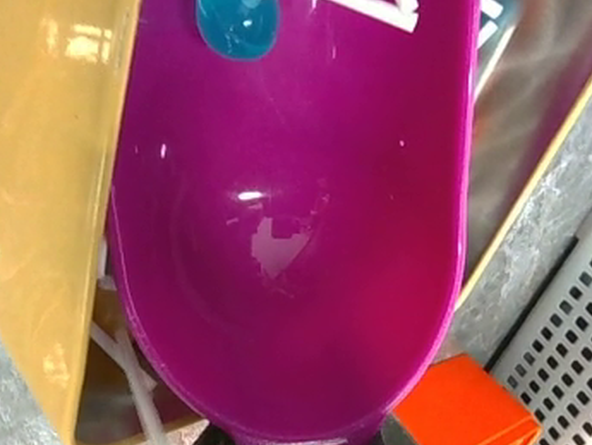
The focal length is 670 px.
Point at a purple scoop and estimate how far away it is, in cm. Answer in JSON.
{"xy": [285, 217], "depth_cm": 13.0}
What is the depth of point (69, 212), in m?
0.09
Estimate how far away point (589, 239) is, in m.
0.37
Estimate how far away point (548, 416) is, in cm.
39.6
